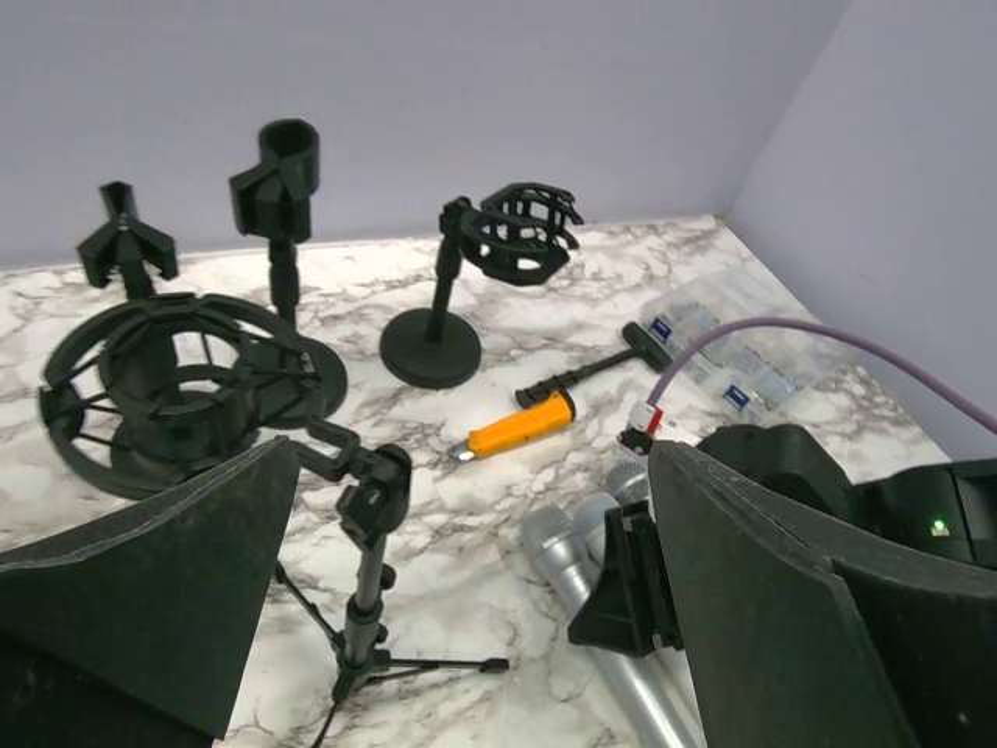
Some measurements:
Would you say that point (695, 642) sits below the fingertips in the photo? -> yes
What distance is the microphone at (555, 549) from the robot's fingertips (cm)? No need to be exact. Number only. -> 37
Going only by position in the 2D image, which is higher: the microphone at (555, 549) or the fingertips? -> the fingertips
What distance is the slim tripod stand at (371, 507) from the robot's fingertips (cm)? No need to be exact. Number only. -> 8
